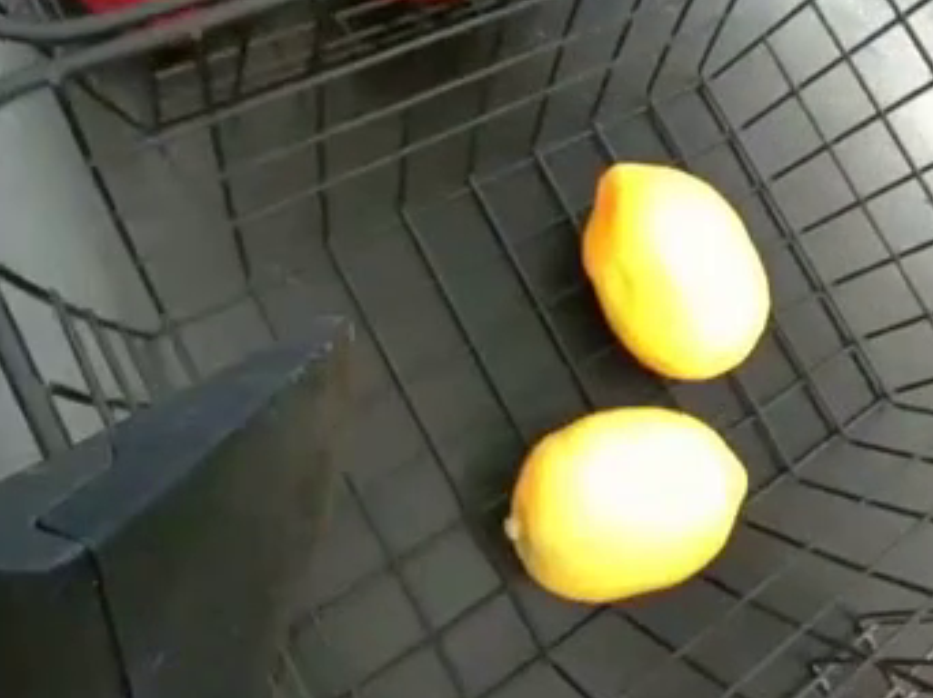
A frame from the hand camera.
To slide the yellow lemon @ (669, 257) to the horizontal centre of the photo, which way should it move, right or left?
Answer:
left
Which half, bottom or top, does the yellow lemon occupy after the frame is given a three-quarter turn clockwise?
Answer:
top
